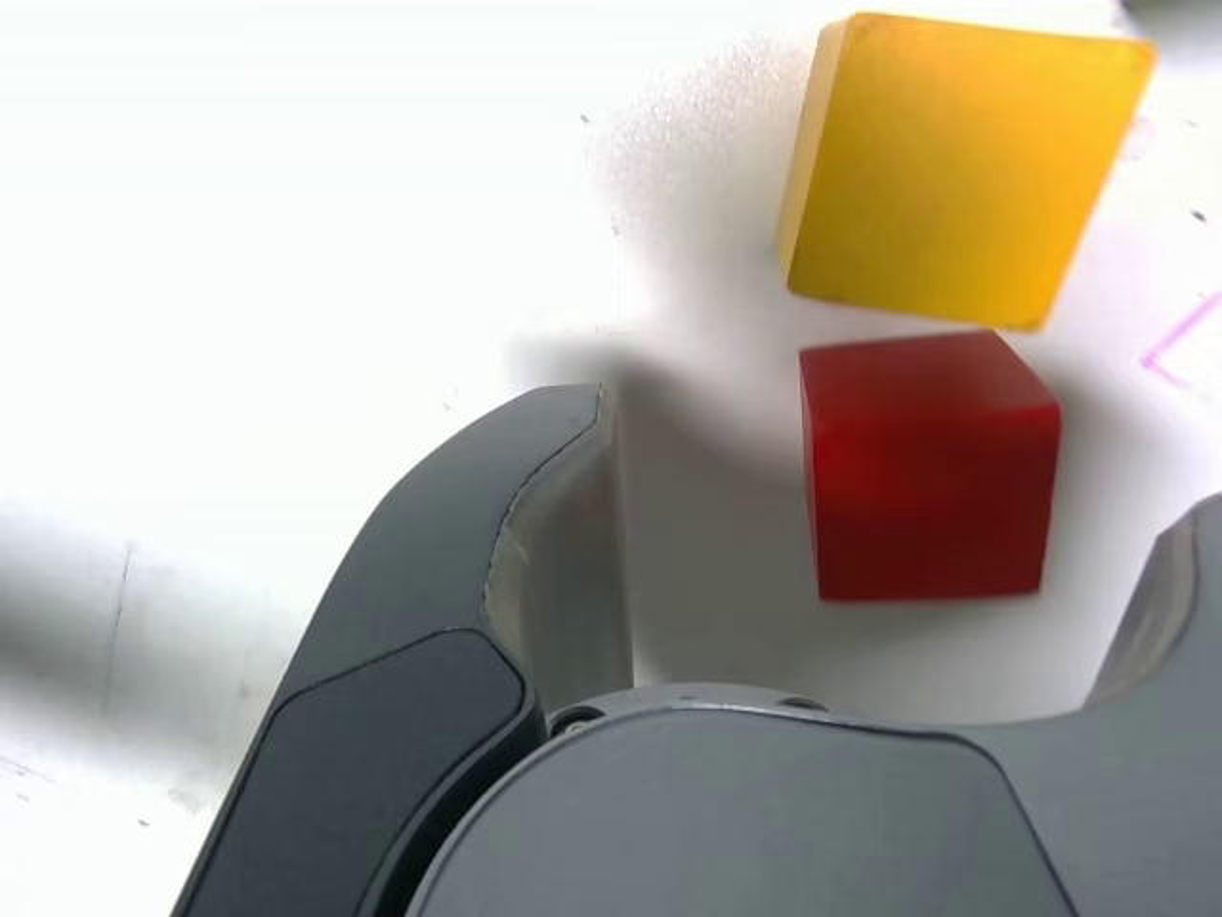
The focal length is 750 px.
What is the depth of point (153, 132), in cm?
16.2
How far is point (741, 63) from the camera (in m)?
0.138
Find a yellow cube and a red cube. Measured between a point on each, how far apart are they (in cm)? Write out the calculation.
Yellow cube: pixel (957, 163), depth ≈ 10.5 cm
Red cube: pixel (927, 465), depth ≈ 12.5 cm
Offset in the image plane ≈ 4.3 cm
Depth offset = 12.5 - 10.5 = 2.0 cm
Straight-line distance = sqrt(offset in the image plane^2 + depth offset^2) = sqrt(4.3^2 + 2.0^2) = 4.7 cm
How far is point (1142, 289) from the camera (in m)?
0.145
